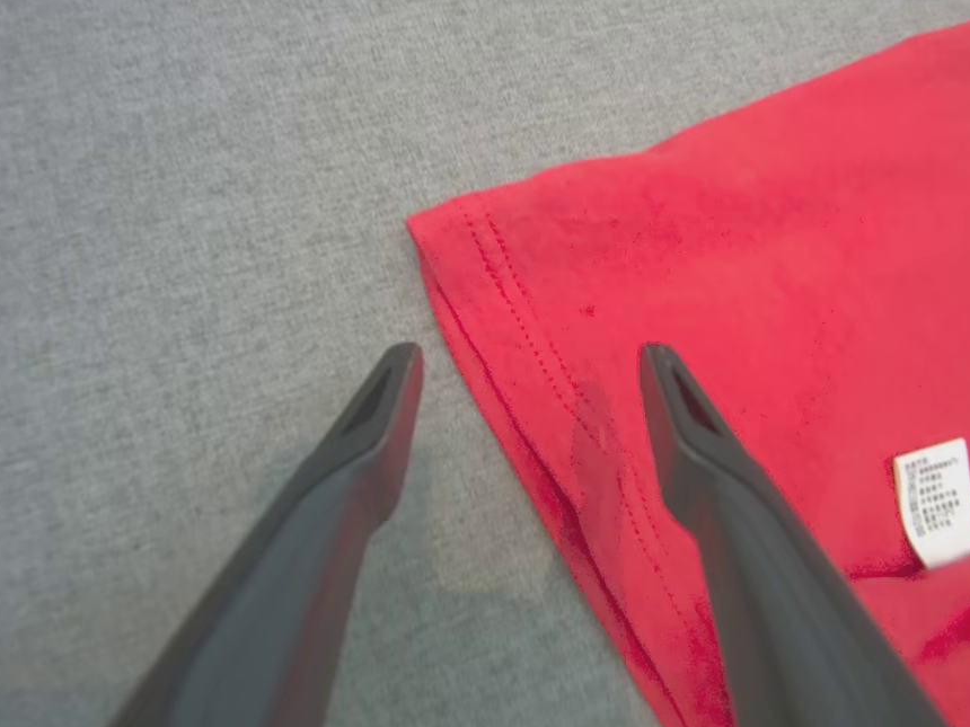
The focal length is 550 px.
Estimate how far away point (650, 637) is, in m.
0.12
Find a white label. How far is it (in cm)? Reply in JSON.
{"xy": [944, 525], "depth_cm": 14.8}
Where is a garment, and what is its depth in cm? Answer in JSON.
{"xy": [918, 251], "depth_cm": 16.4}
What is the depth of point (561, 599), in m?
0.12
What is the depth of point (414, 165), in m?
0.14
